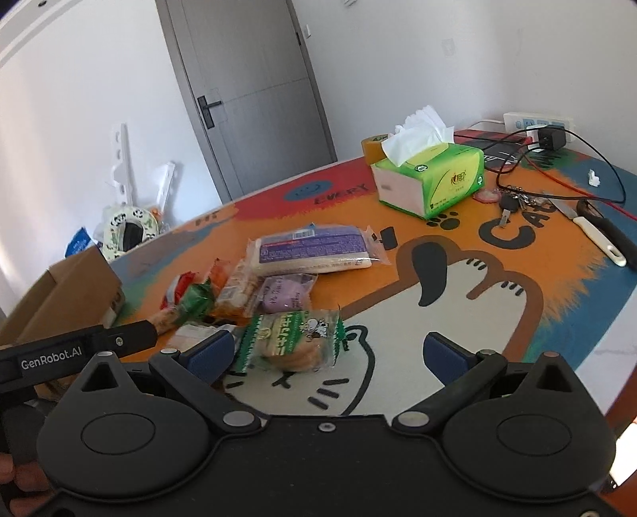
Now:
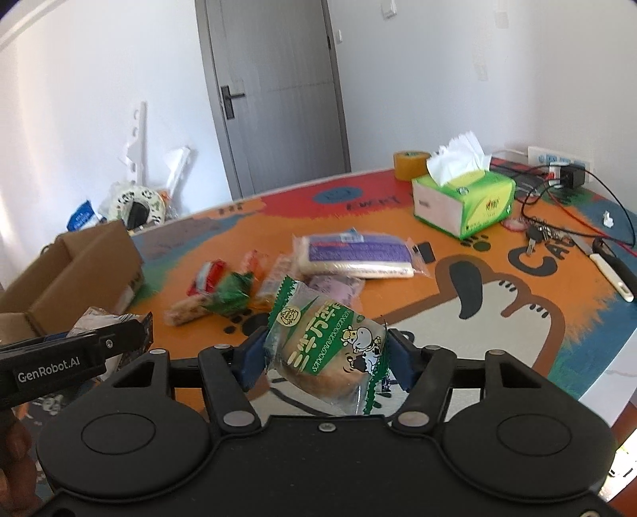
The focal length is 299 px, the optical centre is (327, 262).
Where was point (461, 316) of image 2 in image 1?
[421, 304]
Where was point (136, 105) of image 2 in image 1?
[116, 128]
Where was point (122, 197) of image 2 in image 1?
[114, 220]
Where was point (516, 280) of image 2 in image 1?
[486, 256]
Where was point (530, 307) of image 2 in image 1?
[501, 285]
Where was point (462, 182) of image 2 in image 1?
[422, 159]
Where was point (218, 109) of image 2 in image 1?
[197, 120]
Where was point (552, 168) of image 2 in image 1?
[529, 132]
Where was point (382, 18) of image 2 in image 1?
[344, 6]
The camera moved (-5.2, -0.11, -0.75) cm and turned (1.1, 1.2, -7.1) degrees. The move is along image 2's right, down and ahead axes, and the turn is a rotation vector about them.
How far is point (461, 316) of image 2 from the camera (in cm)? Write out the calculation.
Match in image 1: (421, 304)
Lens distortion: too large to triangulate
Depth by eye: about 24.2 cm
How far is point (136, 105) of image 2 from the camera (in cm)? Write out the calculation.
Match in image 1: (116, 128)
Lens distortion: too large to triangulate
Depth by eye: about 141.6 cm
